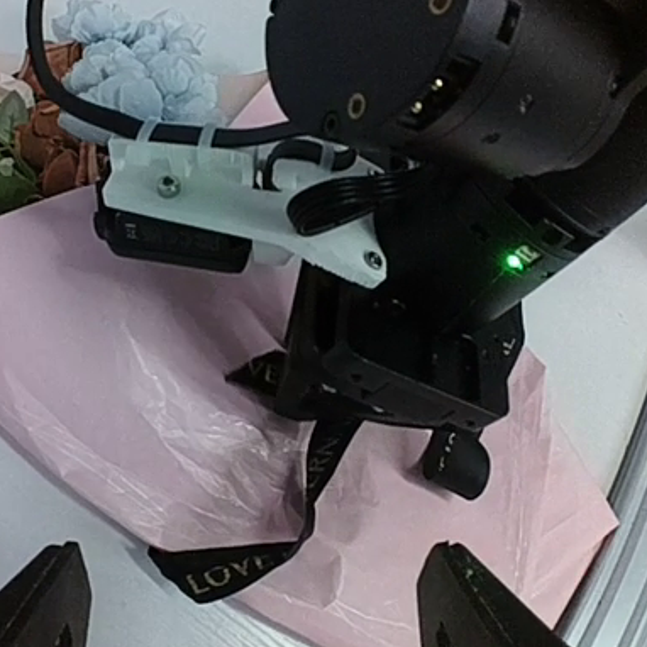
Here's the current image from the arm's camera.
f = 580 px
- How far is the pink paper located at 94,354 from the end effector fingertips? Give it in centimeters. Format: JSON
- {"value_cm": 14.5}
